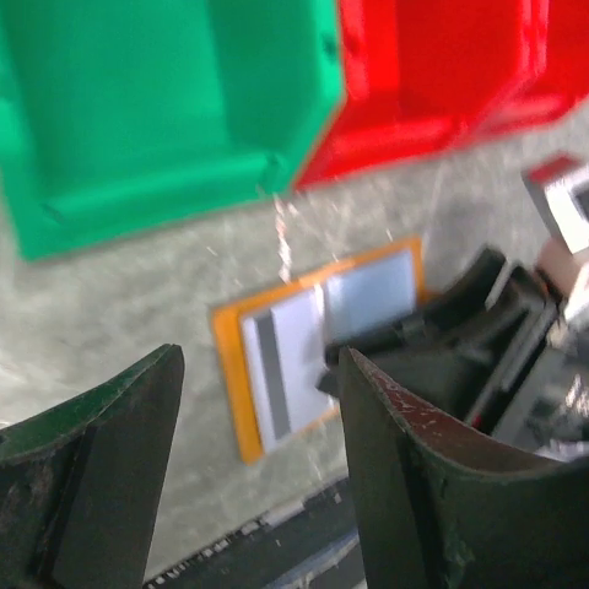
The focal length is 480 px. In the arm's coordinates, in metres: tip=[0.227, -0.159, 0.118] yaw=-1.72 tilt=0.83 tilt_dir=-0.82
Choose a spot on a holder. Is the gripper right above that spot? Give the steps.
Holder: at (311, 331)
Spot straight below the gripper: (157, 289)
Offset right in the image ≈ 0.091 m
Offset up in the image ≈ -0.037 m
Image right, in the arm's axes = (cos(yaw), sin(yaw)) = (cos(-1.72), sin(-1.72)) = (-0.149, -0.989)
Image up, in the arm's axes = (-sin(yaw), cos(yaw)) = (0.989, -0.149)
Move = offset right × image right + offset up × image up = 0.091 × (-0.149, -0.989) + (-0.037) × (0.989, -0.149) = (-0.050, -0.084) m
Goal = tip + move = (0.227, -0.159) + (-0.050, -0.084) = (0.177, -0.243) m
Length of the move = √((-0.050)² + (-0.084)²) = 0.098 m
Lined up (within 0.02 m)? 0.098 ≥ 0.02, so no
